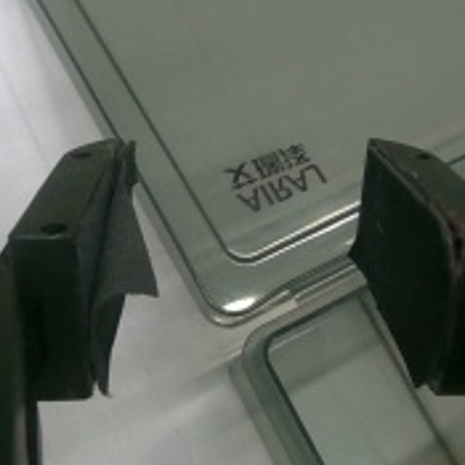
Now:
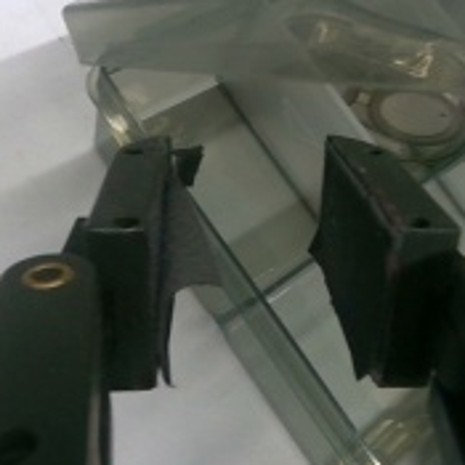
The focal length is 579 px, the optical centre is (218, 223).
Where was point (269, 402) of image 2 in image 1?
out of view
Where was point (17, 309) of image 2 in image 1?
on the gripper
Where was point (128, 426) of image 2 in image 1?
out of view
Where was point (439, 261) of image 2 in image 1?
on the gripper
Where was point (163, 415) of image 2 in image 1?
out of view
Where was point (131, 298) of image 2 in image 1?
on the gripper
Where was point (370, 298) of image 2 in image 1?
on the gripper
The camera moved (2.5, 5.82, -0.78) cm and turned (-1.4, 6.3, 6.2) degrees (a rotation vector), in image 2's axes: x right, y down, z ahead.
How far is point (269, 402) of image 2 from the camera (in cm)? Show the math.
Same point in image 1: out of view, so can't triangulate
Depth by eye ≈ 15.7 cm
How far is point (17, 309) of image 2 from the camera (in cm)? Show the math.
Same point in image 1: it moves with the camera, so can't triangulate
Depth by eye ≈ 7.0 cm
